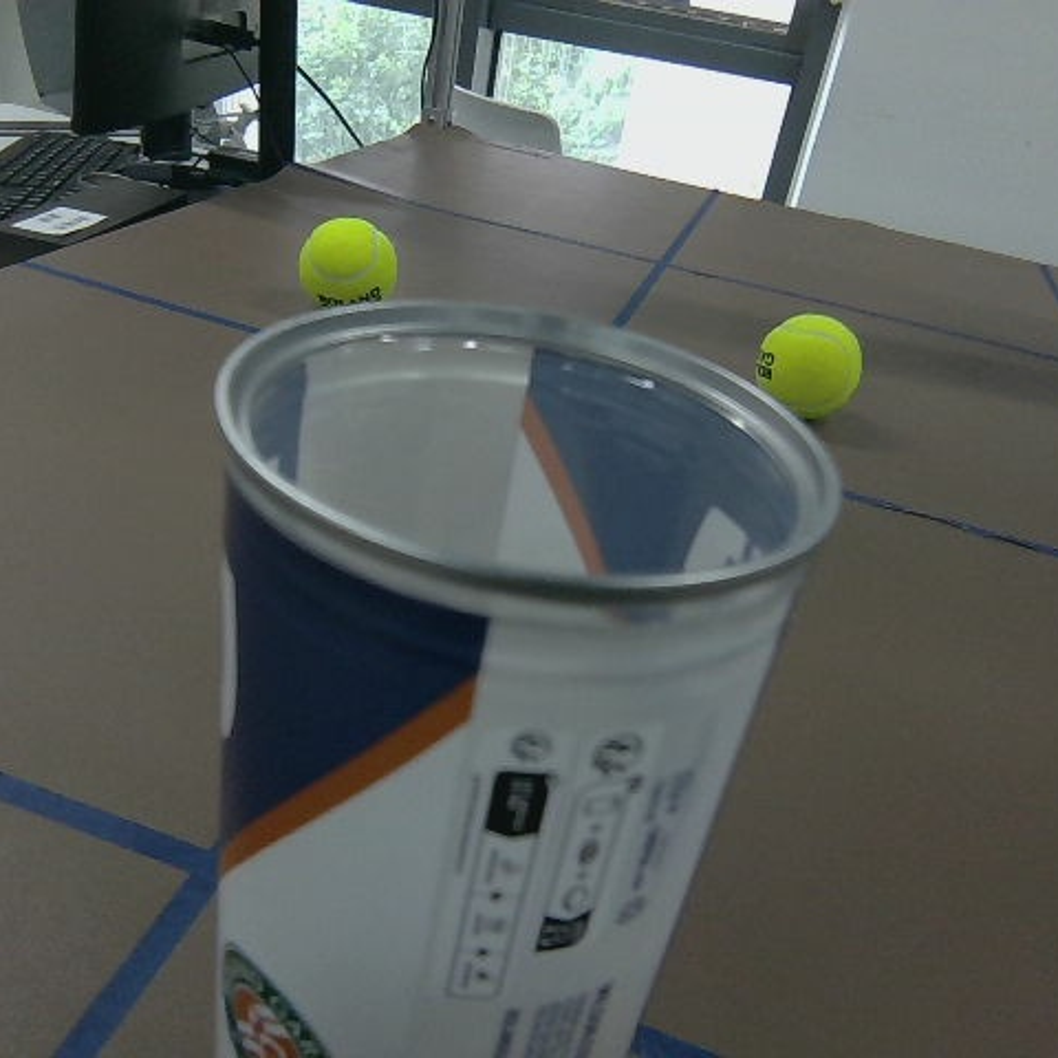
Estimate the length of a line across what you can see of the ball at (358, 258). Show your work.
True span ≈ 6.6 cm
Endpoints: (301, 265), (395, 255)
Apparent span = sqrt((395 - 301)^2 + (265 - 255)^2) = 95 px
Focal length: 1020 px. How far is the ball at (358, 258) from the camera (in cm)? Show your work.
Depth = focal length * true span / apparent span = 1020 * 6.6 / 95 = 70.9 cm
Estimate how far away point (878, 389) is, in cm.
77.7
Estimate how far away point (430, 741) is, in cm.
11.2
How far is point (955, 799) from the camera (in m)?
0.398
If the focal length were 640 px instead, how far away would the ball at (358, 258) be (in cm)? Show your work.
Depth = focal length * true span / apparent span = 640 * 6.6 / 95 = 44.5 cm
